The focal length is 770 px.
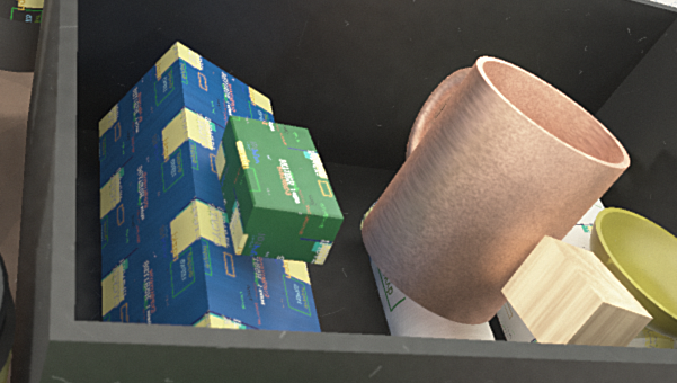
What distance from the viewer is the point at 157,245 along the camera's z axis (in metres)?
0.345

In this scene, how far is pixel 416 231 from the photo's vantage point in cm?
36.8

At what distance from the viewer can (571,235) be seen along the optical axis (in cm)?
45.0

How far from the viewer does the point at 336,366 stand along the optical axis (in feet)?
0.739

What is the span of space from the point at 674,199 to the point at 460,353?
0.308m

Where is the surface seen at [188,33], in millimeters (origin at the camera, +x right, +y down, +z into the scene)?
(-84, -89, 433)

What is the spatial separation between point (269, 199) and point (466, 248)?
0.102 m

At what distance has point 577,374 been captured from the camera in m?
0.263

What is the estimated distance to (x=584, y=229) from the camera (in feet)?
1.488

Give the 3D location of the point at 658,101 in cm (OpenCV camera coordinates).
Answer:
(20.3, -5.7, 51.1)

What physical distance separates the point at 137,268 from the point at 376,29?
20.7 centimetres

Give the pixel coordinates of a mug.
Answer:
[487, 187]

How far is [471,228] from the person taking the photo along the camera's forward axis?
35.4 centimetres

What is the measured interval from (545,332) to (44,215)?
0.216 meters

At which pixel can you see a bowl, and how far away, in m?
(664, 277), 0.440 m

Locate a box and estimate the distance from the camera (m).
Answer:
(276, 192), 0.315 m

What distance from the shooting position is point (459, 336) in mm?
403
